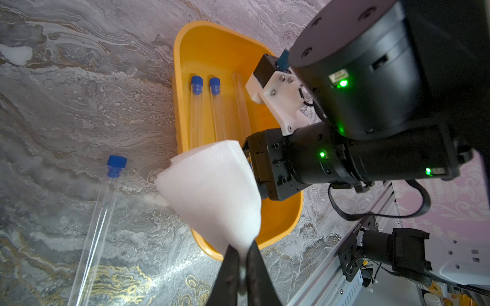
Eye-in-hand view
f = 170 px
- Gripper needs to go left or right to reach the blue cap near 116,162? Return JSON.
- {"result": "left"}
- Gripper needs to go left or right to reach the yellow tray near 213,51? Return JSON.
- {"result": "left"}
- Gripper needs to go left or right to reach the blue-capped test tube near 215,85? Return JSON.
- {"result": "left"}
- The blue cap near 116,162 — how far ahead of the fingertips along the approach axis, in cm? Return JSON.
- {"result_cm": 9}
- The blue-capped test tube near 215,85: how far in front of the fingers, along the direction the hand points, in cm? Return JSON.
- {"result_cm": 20}
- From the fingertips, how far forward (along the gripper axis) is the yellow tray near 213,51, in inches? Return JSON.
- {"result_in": 8}
